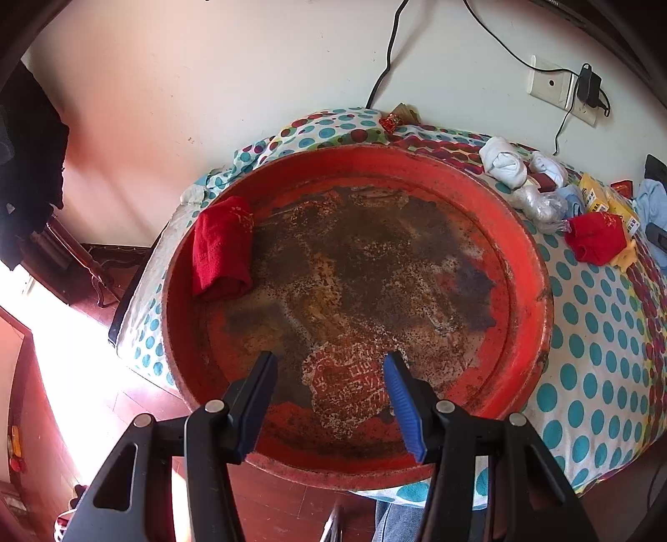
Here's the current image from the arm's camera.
[request] The red sock near <222, 246> is further than the spot at <475, 394> by how much? (in cm)
[reply] 3.5
[request] The spot at <236, 348> is further than the spot at <510, 367> by how much? (in cm)
[reply] 4.2
[request] The spot at <267, 152> is further than the spot at <517, 408> by how much? (in cm)
[reply] 26.6
[request] The spot at <194, 186> is further than the spot at <223, 381> by how much? (in cm)
[reply] 36.0
[request] What depth does the camera see the red tray near <530, 267> at? (in cm)
[reply] 16.2
